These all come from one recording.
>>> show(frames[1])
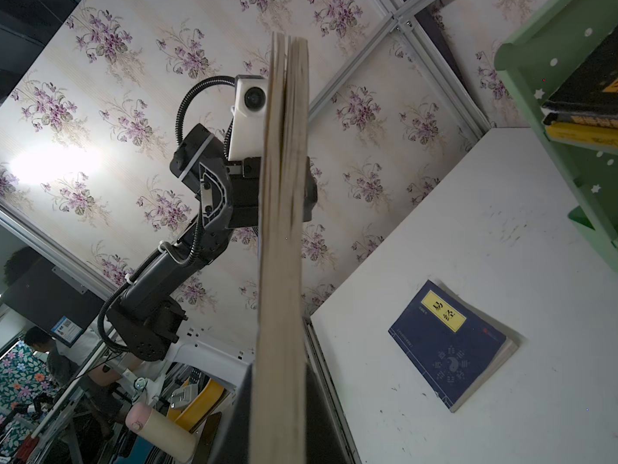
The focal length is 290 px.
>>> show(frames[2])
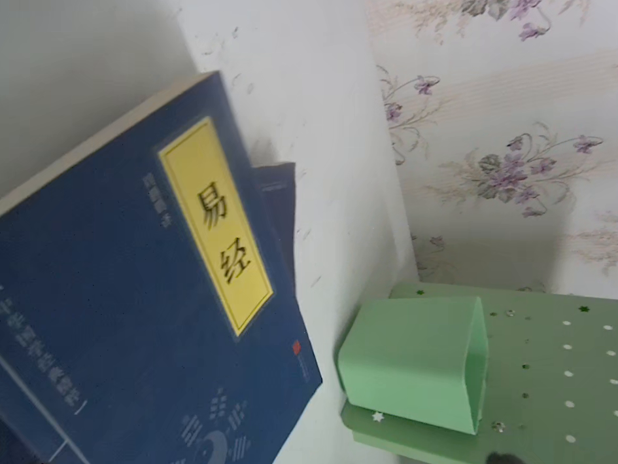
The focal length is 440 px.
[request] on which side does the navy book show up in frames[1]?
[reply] right
